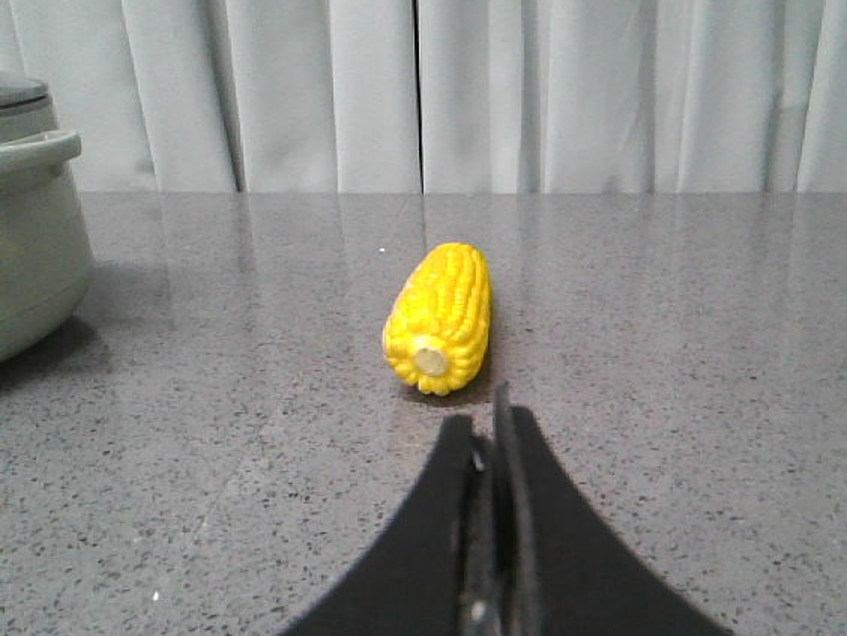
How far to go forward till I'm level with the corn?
22.1 cm
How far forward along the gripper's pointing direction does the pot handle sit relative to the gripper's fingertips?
24.2 cm
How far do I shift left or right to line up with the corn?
2.2 cm left
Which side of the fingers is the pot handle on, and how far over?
20.7 cm left
